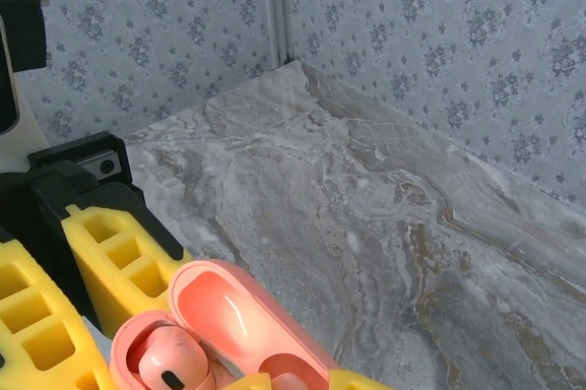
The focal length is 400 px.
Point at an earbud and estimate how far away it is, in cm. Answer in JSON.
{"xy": [174, 363], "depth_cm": 8.6}
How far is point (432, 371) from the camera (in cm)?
39.6
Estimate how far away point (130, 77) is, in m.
0.705
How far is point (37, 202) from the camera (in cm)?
12.9
